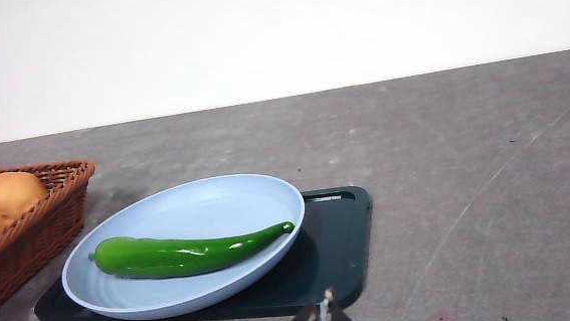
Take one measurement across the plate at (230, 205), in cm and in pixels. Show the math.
Physical size ≈ 19.2 cm
Edges: (66, 293), (303, 204)
Size in the image = √((303 − 66)² + (293 − 204)²) = 253 px
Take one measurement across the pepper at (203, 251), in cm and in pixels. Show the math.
Physical size ≈ 13.8 cm
Edges: (94, 261), (266, 246)
Size in the image = √((266 − 94)² + (261 − 246)²) = 173 px
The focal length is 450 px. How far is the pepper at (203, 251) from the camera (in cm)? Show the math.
Depth = focal length × physical size / size in the image = 450 × 13.8 / 173 = 35.9 cm
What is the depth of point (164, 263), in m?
0.354
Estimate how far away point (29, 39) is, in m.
0.749
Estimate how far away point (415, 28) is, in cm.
67.7
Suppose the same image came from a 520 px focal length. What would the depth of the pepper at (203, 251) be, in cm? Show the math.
Depth = focal length × physical size / size in the image = 520 × 13.8 / 173 = 41.5 cm
